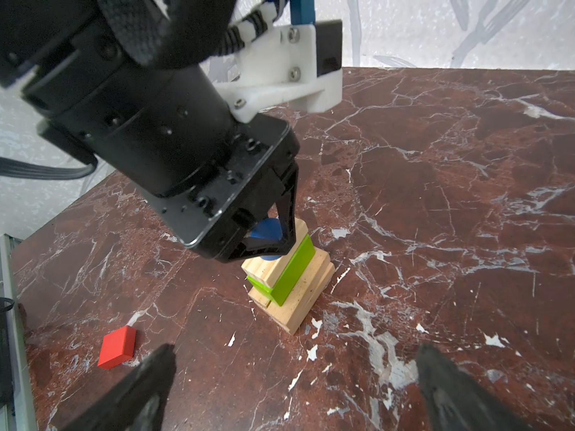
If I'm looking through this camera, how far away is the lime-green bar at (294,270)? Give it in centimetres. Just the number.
21.9
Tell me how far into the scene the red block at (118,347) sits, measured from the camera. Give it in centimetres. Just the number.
26.2
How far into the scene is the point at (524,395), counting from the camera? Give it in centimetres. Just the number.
16.0
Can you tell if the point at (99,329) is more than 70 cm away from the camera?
no
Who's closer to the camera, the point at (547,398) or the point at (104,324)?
point at (547,398)
